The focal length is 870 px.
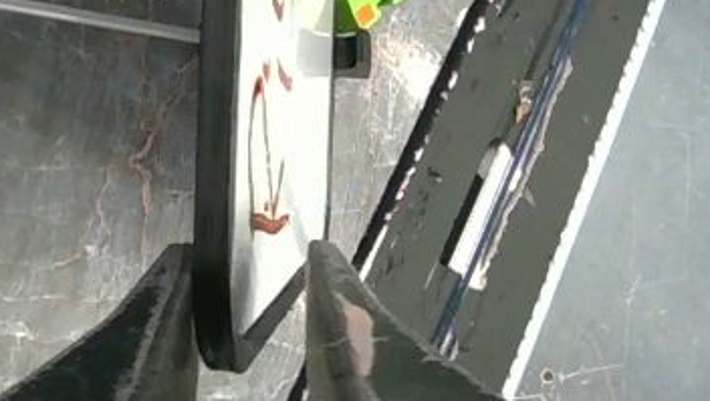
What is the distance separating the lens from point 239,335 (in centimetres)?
13.1

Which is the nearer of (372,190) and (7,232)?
(7,232)

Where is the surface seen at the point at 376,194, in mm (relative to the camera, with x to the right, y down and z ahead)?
(8, -3, 383)

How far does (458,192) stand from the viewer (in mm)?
421

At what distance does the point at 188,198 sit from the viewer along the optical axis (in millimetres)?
317

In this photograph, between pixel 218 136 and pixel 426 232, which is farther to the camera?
pixel 426 232

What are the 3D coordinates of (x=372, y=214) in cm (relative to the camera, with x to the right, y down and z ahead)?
(0.6, 0.6, 38.3)

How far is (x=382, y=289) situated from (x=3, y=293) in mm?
172

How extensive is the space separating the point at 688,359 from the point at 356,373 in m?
0.535

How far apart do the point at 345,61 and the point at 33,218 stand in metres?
0.130

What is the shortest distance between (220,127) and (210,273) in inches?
0.82

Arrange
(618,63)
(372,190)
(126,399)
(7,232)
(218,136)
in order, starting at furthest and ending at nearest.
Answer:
(618,63)
(372,190)
(7,232)
(218,136)
(126,399)

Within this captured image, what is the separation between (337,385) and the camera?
0.089m

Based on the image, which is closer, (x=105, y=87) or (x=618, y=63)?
(x=105, y=87)

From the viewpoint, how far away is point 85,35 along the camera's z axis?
0.284m

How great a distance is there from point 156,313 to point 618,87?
0.438 m

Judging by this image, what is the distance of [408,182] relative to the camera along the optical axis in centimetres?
39.6

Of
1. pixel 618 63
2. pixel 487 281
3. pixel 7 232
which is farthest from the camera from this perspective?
pixel 618 63

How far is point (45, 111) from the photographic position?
276 millimetres

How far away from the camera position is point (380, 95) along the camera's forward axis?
38.1cm

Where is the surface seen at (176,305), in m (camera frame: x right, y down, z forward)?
(-0.024, 0.014, 0.114)

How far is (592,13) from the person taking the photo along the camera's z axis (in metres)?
0.483

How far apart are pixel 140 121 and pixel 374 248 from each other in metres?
0.127
